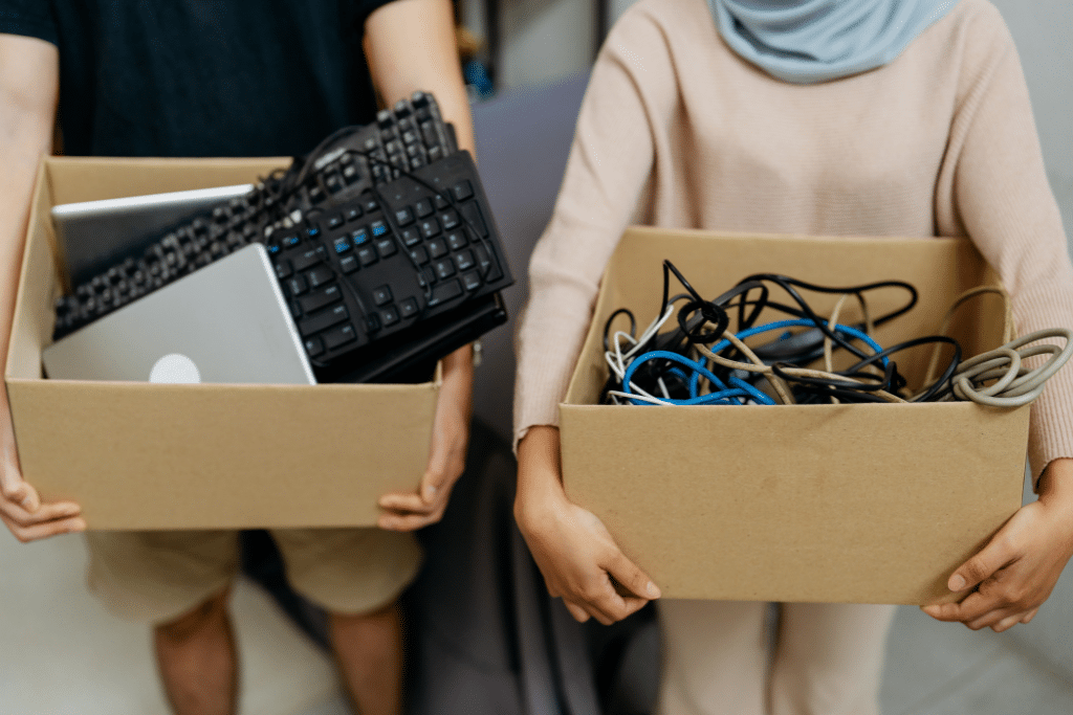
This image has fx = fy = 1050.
(1) closest to cam between the sweater sleeve @ (591, 214) and the khaki shorts @ (215, 564)?
Solution: The sweater sleeve
(2) Camera-wise, the silver laptop @ (194, 331) or the cardboard box @ (797, 455), which is closer?
Solution: The cardboard box
(3) How much distance lies between the silver laptop @ (194, 331) and the khaki shorts @ (215, 564), point to point, in inches?
Solution: Roughly 18.4 inches
(4) I'd like the distance from the camera to the blue cable @ (736, 382). In inches, please.
Solution: Roughly 34.9 inches
(5) Could you tell me whether the cardboard box @ (797, 455) would fit into a gap 23 inches wide?
Solution: Yes
